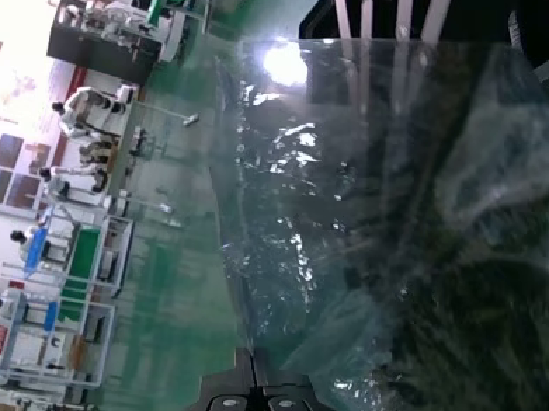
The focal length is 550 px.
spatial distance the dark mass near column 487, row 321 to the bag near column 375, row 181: 58 millimeters
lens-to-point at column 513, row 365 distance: 186 millimeters
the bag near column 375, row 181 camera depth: 194 millimeters
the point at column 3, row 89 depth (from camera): 7710 millimeters
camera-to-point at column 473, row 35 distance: 207 millimeters
